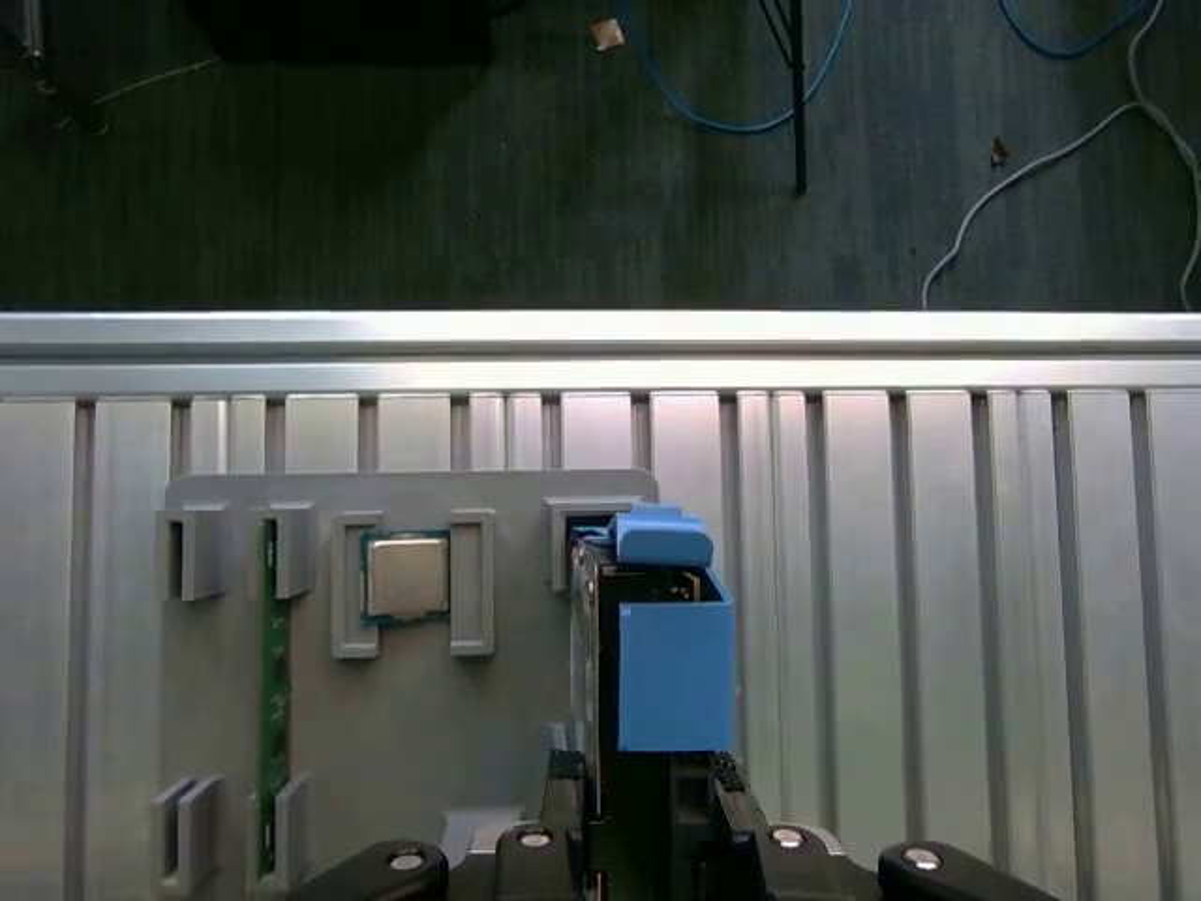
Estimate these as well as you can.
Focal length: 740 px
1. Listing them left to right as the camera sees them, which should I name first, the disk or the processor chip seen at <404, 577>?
the processor chip
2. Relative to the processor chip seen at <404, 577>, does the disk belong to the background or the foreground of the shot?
the foreground
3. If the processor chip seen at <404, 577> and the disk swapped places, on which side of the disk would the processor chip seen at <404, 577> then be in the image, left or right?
right
